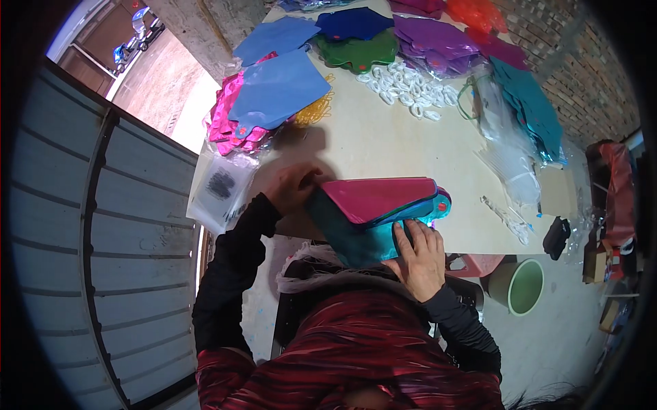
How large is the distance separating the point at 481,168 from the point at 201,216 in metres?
0.62

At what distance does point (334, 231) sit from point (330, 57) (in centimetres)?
40.0

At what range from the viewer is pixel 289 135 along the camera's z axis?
418mm

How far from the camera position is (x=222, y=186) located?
0.42m

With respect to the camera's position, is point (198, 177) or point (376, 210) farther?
point (198, 177)

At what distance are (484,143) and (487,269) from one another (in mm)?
511

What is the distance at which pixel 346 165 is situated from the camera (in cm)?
39.0

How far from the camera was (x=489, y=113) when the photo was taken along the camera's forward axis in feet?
1.10

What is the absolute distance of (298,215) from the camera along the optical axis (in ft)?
1.29

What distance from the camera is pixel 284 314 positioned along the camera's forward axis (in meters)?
0.49

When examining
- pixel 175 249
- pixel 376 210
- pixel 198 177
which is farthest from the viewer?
pixel 175 249

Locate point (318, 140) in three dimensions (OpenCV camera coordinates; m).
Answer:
(-0.029, -0.127, 0.408)

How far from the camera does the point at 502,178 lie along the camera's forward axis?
33.3 cm

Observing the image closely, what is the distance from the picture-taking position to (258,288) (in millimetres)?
1247

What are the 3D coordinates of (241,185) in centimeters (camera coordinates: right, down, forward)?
(-19.1, -3.8, 40.8)

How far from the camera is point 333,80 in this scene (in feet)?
1.42

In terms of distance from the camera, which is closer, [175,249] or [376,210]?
[376,210]

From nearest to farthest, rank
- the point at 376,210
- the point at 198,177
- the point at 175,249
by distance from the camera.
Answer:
the point at 376,210
the point at 198,177
the point at 175,249

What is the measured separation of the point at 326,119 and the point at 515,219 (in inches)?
18.34

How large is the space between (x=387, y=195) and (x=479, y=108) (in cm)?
33.0

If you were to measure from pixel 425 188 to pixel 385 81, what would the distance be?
0.26 meters

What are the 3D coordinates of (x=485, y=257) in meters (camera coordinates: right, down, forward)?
(0.559, 0.199, 0.606)
